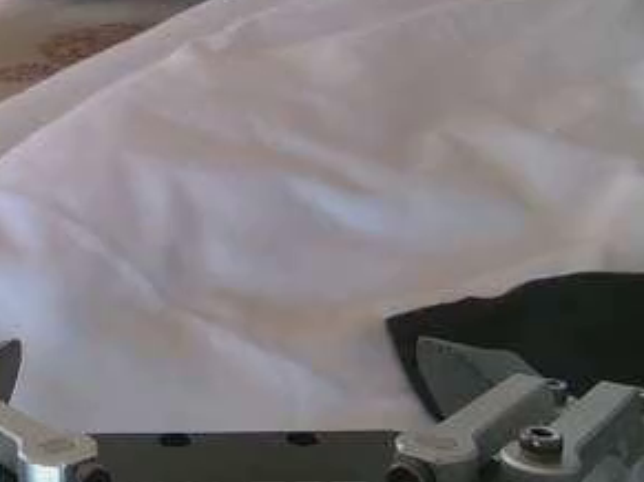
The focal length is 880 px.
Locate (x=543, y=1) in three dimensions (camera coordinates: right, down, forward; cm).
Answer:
(15.9, -17.5, 65.4)

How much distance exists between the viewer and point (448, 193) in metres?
0.383

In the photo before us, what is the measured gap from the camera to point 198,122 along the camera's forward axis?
37.4 centimetres

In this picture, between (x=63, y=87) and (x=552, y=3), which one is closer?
(x=552, y=3)

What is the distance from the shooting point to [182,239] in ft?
1.034

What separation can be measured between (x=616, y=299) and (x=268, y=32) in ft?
0.987

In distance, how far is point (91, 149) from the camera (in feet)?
1.096

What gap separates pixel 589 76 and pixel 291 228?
275 millimetres

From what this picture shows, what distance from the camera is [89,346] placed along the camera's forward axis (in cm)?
27.0

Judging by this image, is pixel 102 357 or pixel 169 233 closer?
pixel 102 357

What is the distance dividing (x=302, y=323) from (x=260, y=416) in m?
0.044

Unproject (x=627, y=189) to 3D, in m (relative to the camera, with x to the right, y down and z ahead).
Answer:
(0.125, -0.023, 0.386)

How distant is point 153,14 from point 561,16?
2588mm

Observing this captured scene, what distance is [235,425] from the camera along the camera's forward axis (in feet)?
0.891

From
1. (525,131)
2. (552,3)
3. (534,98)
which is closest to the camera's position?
(525,131)

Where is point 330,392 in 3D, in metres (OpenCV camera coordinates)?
(0.002, 0.047, 0.286)

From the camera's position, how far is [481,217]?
14.77 inches

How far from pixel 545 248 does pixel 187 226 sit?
0.453 ft

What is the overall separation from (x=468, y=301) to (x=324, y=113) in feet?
0.474

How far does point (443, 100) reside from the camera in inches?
18.70

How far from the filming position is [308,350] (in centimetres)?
29.9

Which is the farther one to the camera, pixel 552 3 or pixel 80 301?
pixel 552 3

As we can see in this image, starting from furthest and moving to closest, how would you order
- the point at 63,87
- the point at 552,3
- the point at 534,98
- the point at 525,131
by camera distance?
the point at 63,87
the point at 552,3
the point at 534,98
the point at 525,131
